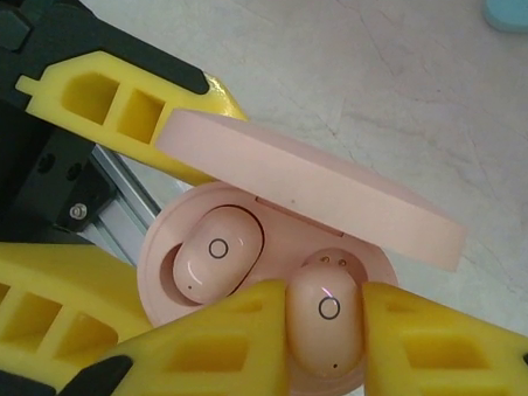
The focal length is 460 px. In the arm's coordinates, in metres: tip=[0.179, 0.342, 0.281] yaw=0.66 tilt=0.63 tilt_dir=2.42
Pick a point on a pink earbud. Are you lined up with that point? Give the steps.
Pink earbud: pixel (219, 255)
Spot straight below the gripper: (325, 306)
Error right in the picture ≈ -0.021 m
Error up in the picture ≈ 0.010 m
Picture right, in the arm's axes = (cos(yaw), sin(yaw)) = (cos(0.66), sin(0.66)) = (0.790, 0.613)
Picture up, in the arm's axes = (-sin(yaw), cos(yaw)) = (-0.613, 0.790)
Move = error right × picture right + error up × picture up = -0.021 × (0.790, 0.613) + 0.010 × (-0.613, 0.790) = (-0.023, -0.005) m
New position = tip + move = (0.179, 0.342) + (-0.023, -0.005) = (0.156, 0.337) m
Length of the move = √((-0.023)² + (-0.005)²) = 0.024 m
Lined up (within 0.02 m)? 0.024 ≥ 0.02, so no
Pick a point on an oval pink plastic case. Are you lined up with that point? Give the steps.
Oval pink plastic case: pixel (312, 201)
Spot straight below the gripper: (325, 306)
Error right in the picture ≈ 0.002 m
Error up in the picture ≈ 0.021 m
Picture right, in the arm's axes = (cos(yaw), sin(yaw)) = (cos(0.66), sin(0.66)) = (0.790, 0.613)
Picture up, in the arm's axes = (-sin(yaw), cos(yaw)) = (-0.613, 0.790)
Move = error right × picture right + error up × picture up = 0.002 × (0.790, 0.613) + 0.021 × (-0.613, 0.790) = (-0.011, 0.018) m
New position = tip + move = (0.179, 0.342) + (-0.011, 0.018) = (0.168, 0.360) m
Length of the move = √((-0.011)² + 0.018²) = 0.021 m
Lined up (within 0.02 m)? 0.021 ≥ 0.02, so no
